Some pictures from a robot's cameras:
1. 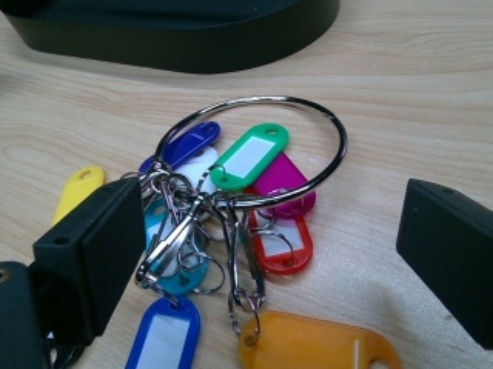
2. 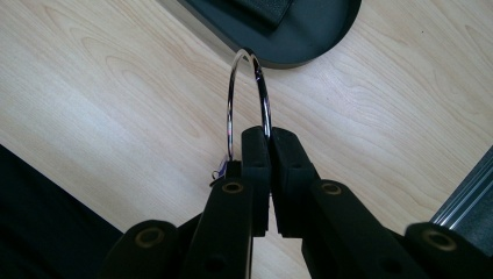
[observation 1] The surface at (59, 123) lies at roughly 0.205 meters from the camera.
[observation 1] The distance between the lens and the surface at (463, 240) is 0.067 meters.
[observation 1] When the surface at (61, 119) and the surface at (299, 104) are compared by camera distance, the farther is the surface at (61, 119).
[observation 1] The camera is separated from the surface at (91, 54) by 0.245 meters.
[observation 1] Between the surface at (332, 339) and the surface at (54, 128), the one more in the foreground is the surface at (332, 339).
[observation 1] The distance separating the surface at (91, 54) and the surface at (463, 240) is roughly 0.260 meters.
